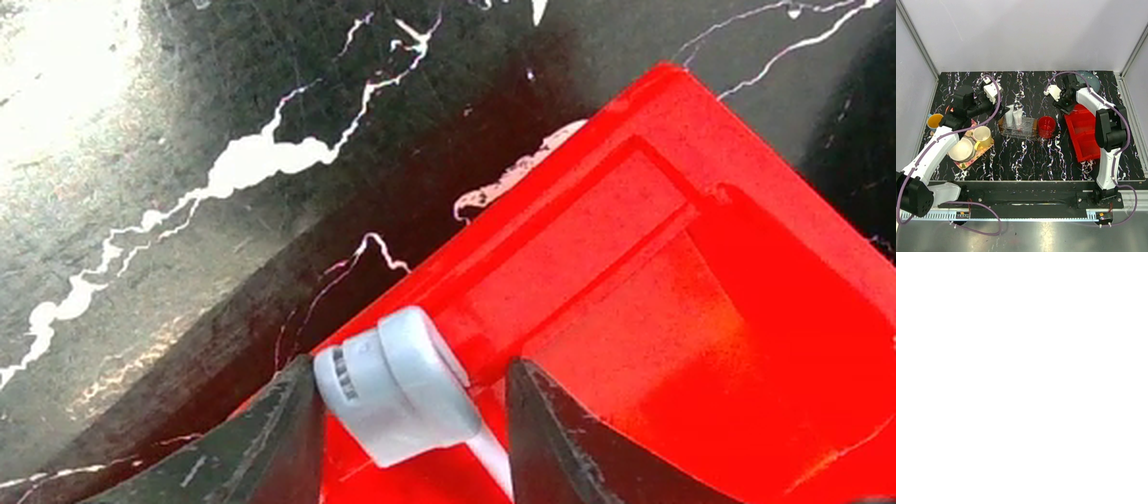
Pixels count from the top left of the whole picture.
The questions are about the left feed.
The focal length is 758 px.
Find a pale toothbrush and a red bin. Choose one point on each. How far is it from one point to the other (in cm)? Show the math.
Pale toothbrush: at (392, 384), depth ≈ 13.4 cm
Red bin: at (710, 310), depth ≈ 20.9 cm
Gap across the image ≈ 8.5 cm
Depth gap = 20.9 − 13.4 = 7.5 cm
Total distance = √(gap across the image² + depth gap²) = √(8.5² + 7.5²) = 11.3 cm
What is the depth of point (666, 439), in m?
0.23
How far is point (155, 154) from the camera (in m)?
0.16
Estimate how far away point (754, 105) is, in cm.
18.5
